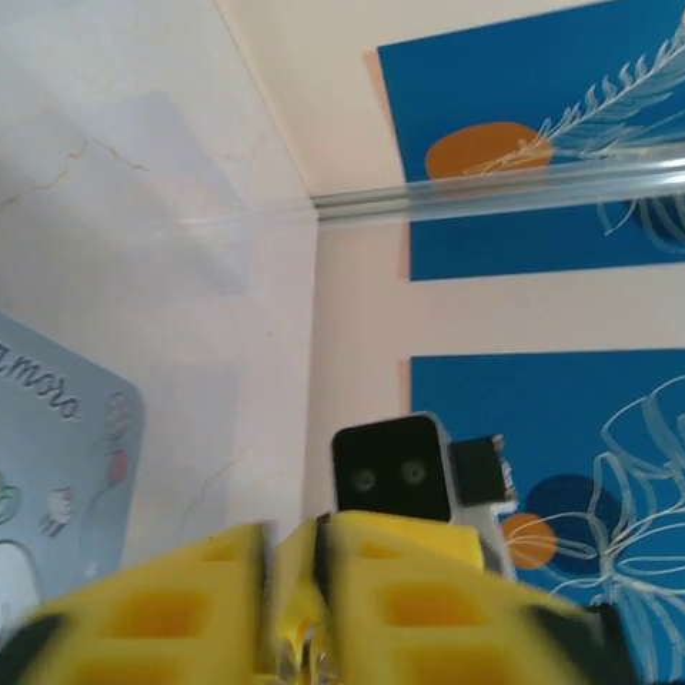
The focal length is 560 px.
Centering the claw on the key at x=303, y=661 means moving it 0.1 cm to the right and 2.5 cm down.
